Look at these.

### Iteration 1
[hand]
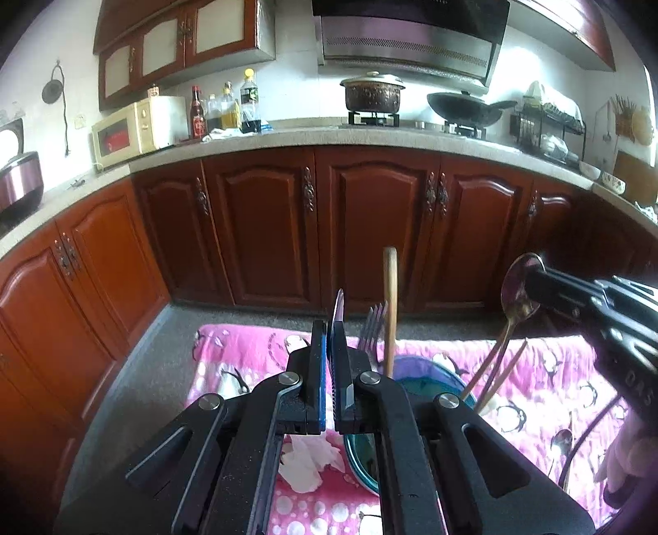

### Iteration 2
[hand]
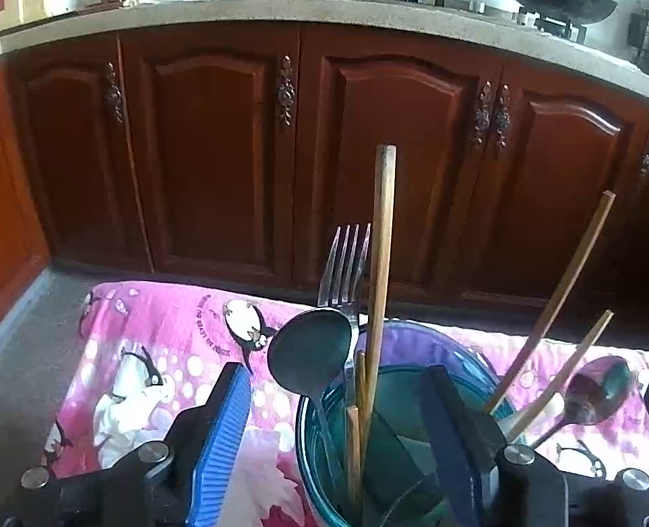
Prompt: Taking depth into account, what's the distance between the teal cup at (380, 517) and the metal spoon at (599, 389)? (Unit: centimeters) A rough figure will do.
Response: 13

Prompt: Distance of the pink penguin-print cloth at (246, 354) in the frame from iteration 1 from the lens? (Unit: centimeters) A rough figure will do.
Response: 31

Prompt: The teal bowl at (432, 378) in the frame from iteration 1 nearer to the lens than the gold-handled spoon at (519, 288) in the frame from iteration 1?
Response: No

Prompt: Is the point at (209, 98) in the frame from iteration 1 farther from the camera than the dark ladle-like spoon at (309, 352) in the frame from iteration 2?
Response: Yes

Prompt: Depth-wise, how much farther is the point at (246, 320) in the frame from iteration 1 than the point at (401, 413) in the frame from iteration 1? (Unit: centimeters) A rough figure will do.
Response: 107

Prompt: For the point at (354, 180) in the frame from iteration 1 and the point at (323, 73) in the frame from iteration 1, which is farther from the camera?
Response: point at (323, 73) in the frame from iteration 1

